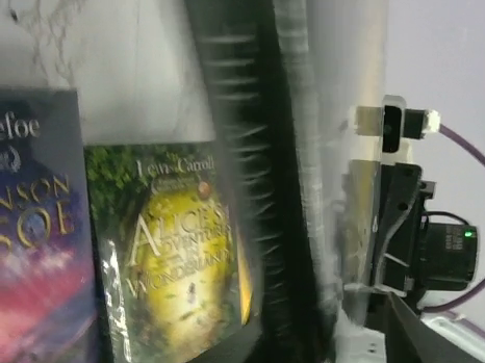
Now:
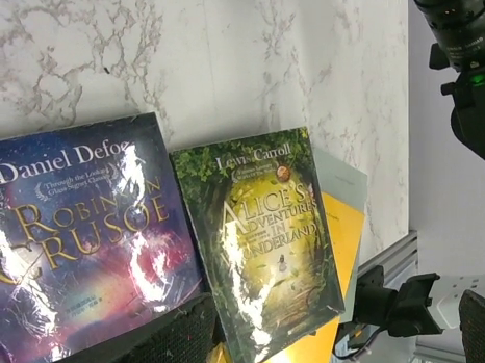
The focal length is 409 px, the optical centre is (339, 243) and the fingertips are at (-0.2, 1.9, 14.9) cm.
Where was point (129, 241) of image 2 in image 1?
[19, 259]
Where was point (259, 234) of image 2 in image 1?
[172, 258]
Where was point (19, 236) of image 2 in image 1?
out of view
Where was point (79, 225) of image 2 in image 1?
out of view
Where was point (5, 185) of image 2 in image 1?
out of view
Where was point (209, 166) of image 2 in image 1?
[128, 171]
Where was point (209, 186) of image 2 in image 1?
[125, 195]
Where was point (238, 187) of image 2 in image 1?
[157, 200]
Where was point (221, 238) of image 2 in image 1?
[130, 261]
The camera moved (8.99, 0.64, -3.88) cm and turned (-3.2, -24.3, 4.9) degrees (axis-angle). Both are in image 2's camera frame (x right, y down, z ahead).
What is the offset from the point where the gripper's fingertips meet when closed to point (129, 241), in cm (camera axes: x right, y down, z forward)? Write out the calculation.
Match in image 1: (19, 259)
Lens distortion: small
With the camera's turn undone = (19, 259) rotated by (3.2, 24.3, -4.9) degrees = (240, 251)
Disparity in x = 240 - 129 = 111 px
Pixels from centre = 240 - 339 = -99 px
Depth = (focal length * move right - pixels from centre * move ahead) / disparity = (409 * 8.99 - (-99) * (-3.88)) / 111 = (3676.91 - 384.12) / 111 = 3292.79 / 111 = 29.7 cm
Right of the camera ~ -15.4 cm
Down from the camera ~ -0.1 cm
From the fingertips = (right, down, depth) - fingertips = (-15.4, -0.1, 29.7) - (-0.2, 1.9, 14.9) = (-15.2, -2.0, 14.8) cm
Between the fingers? no
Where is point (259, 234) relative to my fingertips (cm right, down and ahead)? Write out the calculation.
Match in image 1: (172, 258)
Lens distortion: small
With the camera's turn undone = (172, 258) rotated by (3.2, 24.3, -4.9) degrees = (355, 241)
Disparity in x = 355 - 259 = 96 px
Pixels from centre = 355 - 339 = 16 px
Depth = (focal length * move right - pixels from centre * move ahead) / disparity = (409 * 8.99 - 16 * (-3.88)) / 96 = (3676.91 - (-62.08)) / 96 = 3738.99 / 96 = 38.9 cm
Right of the camera = (x - centre x) * depth / focal length = (259 - 339) * 38.9 / 409 = -7.6 cm
Down from the camera = (y - centre y) * depth / focal length = (234 - 243) * 38.9 / 409 = -0.9 cm
From the fingertips = (right, down, depth) - fingertips = (-7.6, -0.9, 38.9) - (-0.2, 1.9, 14.9) = (-7.4, -2.8, 24.0) cm
Between the fingers? no
